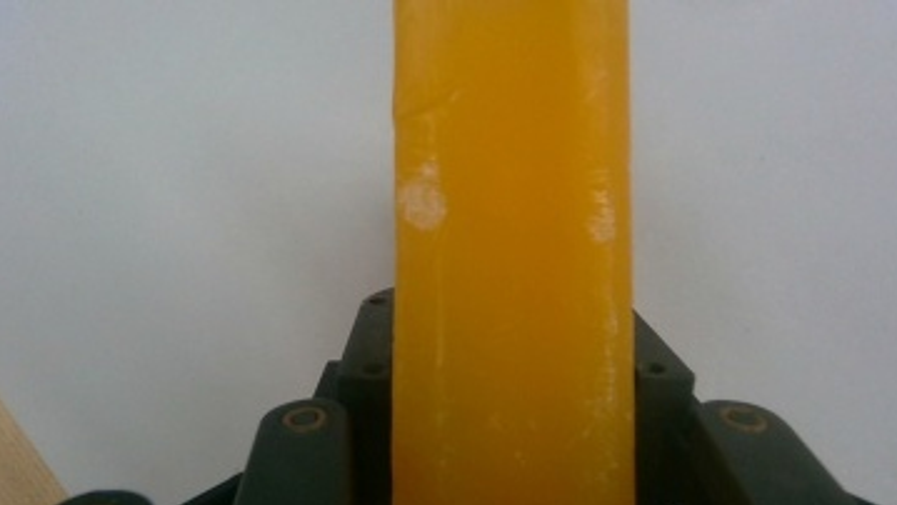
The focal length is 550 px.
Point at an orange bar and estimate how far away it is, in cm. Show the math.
Location: (513, 333)
Opposite edges: (398, 300), (630, 300)
Apparent size = 630 - 398 = 232 px
Actual size: about 3.0 cm
Depth = focal length * actual size / apparent size = 550 * 3.0 / 232 = 7.1 cm
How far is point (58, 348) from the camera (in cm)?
15.6
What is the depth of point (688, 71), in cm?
18.1
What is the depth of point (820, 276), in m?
0.175
